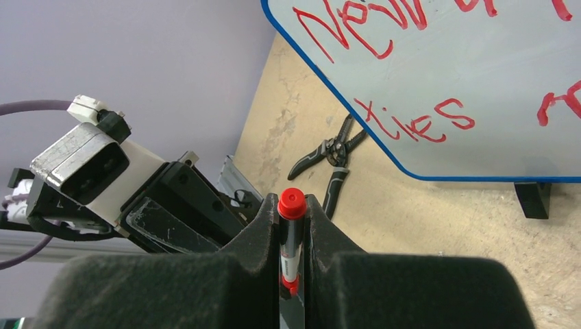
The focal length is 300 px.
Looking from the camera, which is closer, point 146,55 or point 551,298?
point 551,298

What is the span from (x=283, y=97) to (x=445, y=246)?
0.426m

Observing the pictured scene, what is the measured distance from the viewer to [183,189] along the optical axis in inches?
8.60

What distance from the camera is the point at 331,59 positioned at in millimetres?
213

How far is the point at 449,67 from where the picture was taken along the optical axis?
0.167m

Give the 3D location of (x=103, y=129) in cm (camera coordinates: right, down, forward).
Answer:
(-12.3, -2.5, 18.8)

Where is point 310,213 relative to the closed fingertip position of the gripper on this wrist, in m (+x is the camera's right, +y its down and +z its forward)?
(0.007, -0.009, -0.035)

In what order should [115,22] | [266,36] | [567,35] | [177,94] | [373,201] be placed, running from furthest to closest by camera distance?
[266,36], [177,94], [115,22], [373,201], [567,35]

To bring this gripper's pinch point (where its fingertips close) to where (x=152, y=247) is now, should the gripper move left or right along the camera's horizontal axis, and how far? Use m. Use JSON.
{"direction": "left", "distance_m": 0.103}

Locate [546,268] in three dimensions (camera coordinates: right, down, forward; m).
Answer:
(0.174, 0.069, 0.204)

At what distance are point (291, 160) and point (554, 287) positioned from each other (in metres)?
0.383

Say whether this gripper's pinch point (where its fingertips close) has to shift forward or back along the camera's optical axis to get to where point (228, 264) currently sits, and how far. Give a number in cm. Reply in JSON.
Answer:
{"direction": "back", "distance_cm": 11.5}

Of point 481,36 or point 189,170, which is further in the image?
point 189,170

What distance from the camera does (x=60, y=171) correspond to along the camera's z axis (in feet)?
0.558

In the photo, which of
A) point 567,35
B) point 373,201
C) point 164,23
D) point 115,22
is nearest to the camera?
point 567,35

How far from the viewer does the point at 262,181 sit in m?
0.599

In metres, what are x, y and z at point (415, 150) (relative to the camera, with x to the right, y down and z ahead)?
(0.099, -0.015, 0.247)

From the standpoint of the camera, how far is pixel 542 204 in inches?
7.67

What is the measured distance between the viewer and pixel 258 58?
0.728m

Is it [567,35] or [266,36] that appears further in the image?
[266,36]

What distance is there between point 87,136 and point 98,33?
21.15 inches

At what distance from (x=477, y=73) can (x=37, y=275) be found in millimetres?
896

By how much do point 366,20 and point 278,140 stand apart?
0.415 metres

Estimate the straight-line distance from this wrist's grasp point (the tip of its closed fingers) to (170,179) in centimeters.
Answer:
11.2

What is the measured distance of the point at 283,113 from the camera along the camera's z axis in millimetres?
584

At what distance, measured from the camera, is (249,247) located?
0.269ft

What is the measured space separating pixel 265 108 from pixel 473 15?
54.9 centimetres
